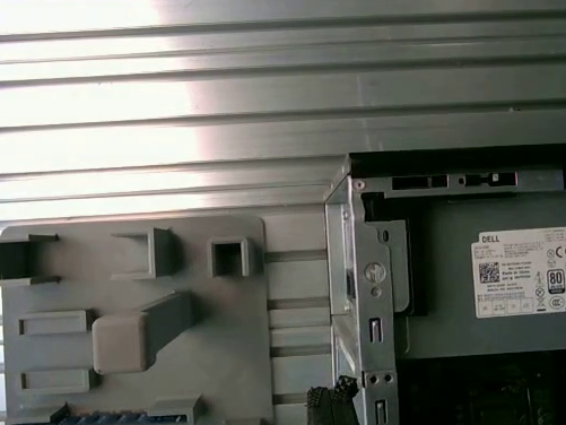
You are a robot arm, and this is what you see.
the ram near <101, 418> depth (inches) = 13.9
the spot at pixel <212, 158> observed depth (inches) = 15.2
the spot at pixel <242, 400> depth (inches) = 14.3
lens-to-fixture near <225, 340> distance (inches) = 14.5
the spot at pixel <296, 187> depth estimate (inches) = 15.1
